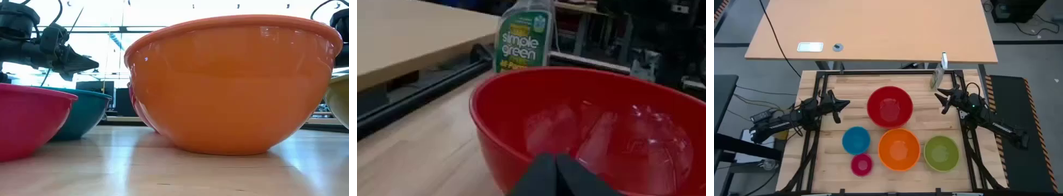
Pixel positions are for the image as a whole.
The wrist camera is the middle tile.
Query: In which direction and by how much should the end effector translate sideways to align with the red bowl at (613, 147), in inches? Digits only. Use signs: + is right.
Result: 3.3
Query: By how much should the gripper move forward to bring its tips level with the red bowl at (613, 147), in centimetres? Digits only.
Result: 26.5
